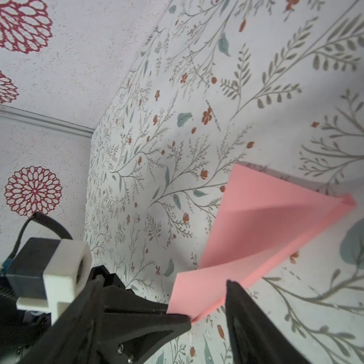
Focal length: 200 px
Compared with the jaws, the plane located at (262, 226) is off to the right.
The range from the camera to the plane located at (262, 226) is 154 millimeters.
